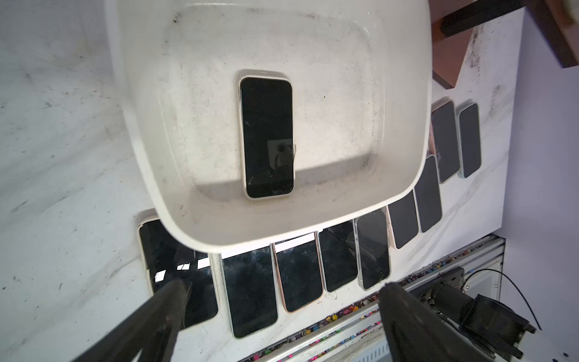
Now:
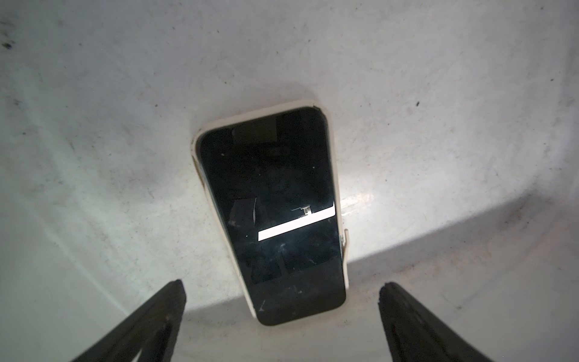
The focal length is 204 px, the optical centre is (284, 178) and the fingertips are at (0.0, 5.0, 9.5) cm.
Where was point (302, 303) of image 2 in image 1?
[271, 184]
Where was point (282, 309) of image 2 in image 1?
[260, 185]
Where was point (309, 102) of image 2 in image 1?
[287, 79]
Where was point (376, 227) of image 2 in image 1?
[308, 152]
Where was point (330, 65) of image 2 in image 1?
[294, 70]
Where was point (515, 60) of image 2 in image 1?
[356, 91]
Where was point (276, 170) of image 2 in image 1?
[271, 103]
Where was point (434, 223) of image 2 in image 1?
[333, 157]
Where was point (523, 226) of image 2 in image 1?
[369, 167]
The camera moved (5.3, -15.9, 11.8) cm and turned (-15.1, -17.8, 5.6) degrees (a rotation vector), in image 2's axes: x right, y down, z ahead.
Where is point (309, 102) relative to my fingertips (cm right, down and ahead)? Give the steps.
Match in image 1: (287, 79)
Lens distortion: small, but non-square pixels can throw off triangulation
Depth by eye ≈ 11.5 cm
Right of the camera ≈ 1.4 cm
Down from the camera ≈ -4.0 cm
From the fingertips = (right, down, depth) - fingertips = (1.4, -4.0, 11.5) - (0.0, 5.0, 9.5) = (1.4, -9.0, 2.0) cm
Would closing now pinch that exact spot? no
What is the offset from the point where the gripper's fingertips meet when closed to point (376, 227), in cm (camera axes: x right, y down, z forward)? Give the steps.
Match in image 1: (308, 152)
Lens distortion: small
With the camera's turn undone = (308, 152) rotated by (15.1, 17.8, -5.6) degrees = (376, 82)
Parallax in y = 82 - 227 = -145 px
Pixels from centre = 82 - 178 = -96 px
Depth = (focal length * move down - pixels from centre * move ahead) / parallax = (204 * (-15.9) - (-96) * 11.8) / (-145) = (-3243.6 - (-1132.8)) / (-145) = -2110.8 / (-145) = 14.6 cm
Right of the camera ≈ 6.6 cm
Down from the camera ≈ 3.3 cm
From the fingertips = (right, down, depth) - fingertips = (6.6, 3.3, 14.6) - (0.0, 5.0, 9.5) = (6.6, -1.7, 5.1) cm
Would closing now pinch that exact spot? no
